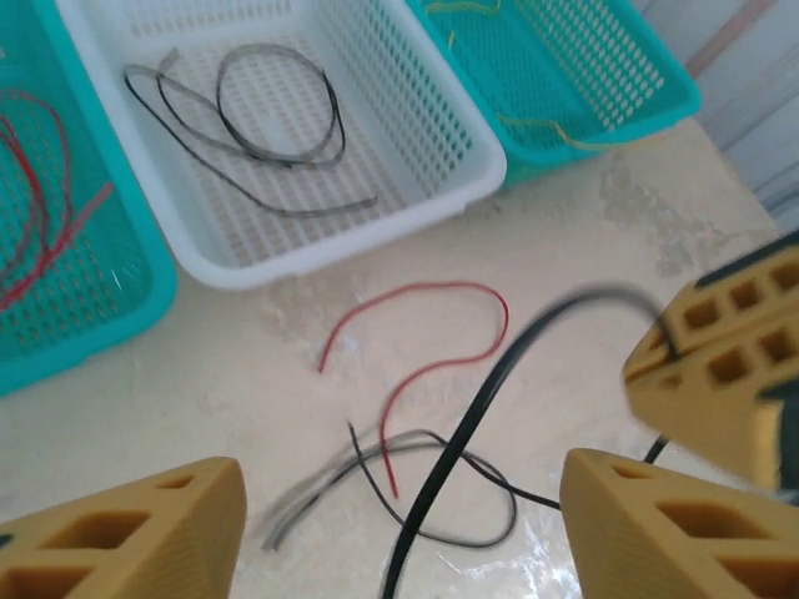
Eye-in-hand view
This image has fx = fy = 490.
Query: What distance is the white basket @ (422, 155) from the robot's fingertips? No need to be exact.
Result: Measured at the fingertips, my distance to the white basket @ (422, 155) is 40 cm.
Query: State whether the teal basket @ (109, 286) appears left or right of the gripper.
Result: Relative to the end effector, the teal basket @ (109, 286) falls on the left.
Query: Question for the scene: gripper goes 61 cm ahead in its facing direction — is the teal basket @ (109, 286) still beyond it?
Result: No.
